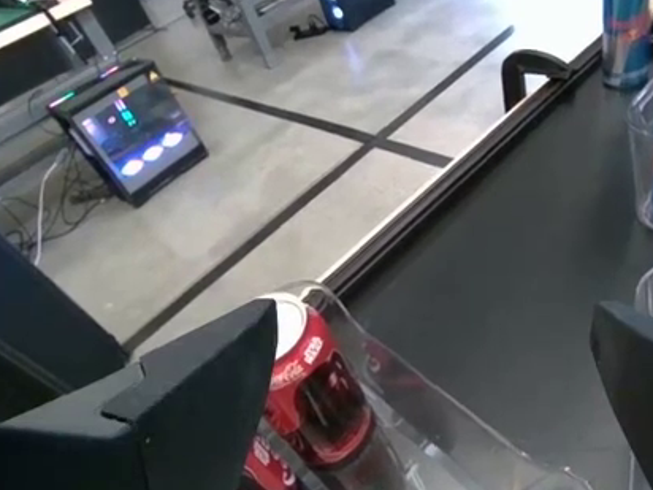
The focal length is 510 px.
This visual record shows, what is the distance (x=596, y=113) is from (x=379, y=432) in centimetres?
44.6

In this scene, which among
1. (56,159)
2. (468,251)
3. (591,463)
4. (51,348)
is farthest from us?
(56,159)

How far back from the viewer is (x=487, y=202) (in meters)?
0.525

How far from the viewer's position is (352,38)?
3308 mm

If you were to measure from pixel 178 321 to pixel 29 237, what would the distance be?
1.257m

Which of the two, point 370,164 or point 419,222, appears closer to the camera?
point 419,222

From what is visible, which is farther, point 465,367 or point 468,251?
point 468,251

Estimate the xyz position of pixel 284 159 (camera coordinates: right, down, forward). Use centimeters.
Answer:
(-18.9, -40.6, 247.5)

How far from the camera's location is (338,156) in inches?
92.00

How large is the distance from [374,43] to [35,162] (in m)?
1.953

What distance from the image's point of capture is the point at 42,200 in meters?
2.716

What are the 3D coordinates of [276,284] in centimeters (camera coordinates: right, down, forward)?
(-16.8, 13.9, 185.0)

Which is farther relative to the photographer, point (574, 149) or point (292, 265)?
point (292, 265)

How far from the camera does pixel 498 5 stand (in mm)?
2969

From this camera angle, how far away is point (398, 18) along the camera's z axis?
130.27 inches

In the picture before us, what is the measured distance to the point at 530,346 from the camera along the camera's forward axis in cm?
38.8

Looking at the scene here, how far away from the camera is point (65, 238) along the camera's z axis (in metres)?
2.622

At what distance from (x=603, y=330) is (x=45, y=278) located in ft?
5.540

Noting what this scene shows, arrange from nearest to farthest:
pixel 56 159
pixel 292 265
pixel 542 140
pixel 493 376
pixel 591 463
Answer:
pixel 591 463
pixel 493 376
pixel 542 140
pixel 292 265
pixel 56 159

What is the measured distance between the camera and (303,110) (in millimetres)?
2796

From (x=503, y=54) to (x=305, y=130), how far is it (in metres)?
1.081

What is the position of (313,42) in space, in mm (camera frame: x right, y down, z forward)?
(-81, -1374, 3488)

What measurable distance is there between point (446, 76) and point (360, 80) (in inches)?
20.13
